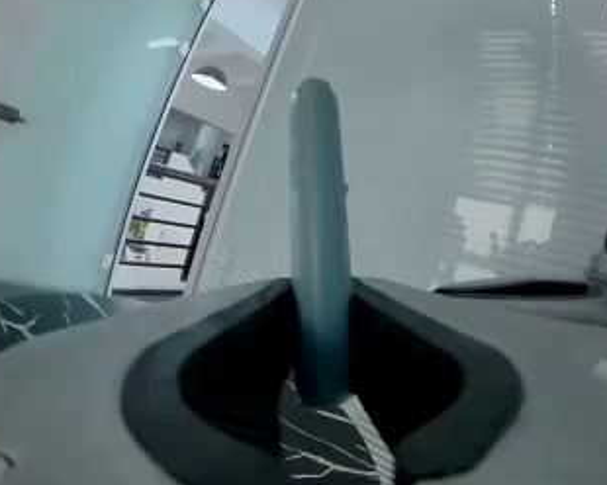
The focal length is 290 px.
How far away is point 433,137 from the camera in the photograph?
0.64 m

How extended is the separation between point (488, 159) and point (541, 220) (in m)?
0.17

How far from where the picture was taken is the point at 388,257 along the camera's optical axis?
704mm

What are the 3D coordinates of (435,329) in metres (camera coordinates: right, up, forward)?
(0.034, -0.024, 0.076)

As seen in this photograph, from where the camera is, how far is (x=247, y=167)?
1.01 metres

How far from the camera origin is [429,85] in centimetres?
63.1

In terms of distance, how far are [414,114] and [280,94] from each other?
50.0 centimetres

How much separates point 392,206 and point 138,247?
2.09 meters

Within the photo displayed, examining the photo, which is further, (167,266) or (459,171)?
(167,266)

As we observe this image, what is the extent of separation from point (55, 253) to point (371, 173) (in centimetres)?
176.9

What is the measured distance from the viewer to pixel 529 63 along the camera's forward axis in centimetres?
48.2

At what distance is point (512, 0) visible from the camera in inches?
18.74

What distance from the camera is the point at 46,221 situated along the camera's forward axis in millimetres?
1369

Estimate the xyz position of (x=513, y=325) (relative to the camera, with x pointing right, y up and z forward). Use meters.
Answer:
(0.054, -0.025, 0.071)

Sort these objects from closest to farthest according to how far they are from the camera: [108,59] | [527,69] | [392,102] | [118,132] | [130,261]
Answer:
[527,69] → [392,102] → [108,59] → [118,132] → [130,261]

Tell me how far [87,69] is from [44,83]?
239mm

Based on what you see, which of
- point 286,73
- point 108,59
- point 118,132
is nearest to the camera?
point 286,73

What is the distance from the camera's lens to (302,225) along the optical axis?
4.18 inches

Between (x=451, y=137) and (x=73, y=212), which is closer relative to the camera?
(x=451, y=137)

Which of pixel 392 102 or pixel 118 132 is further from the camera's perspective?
pixel 118 132

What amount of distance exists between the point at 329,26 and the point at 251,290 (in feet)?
3.42

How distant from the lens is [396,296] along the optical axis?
9.8cm

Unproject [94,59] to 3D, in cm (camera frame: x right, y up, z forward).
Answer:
(-114.7, 88.2, 118.1)
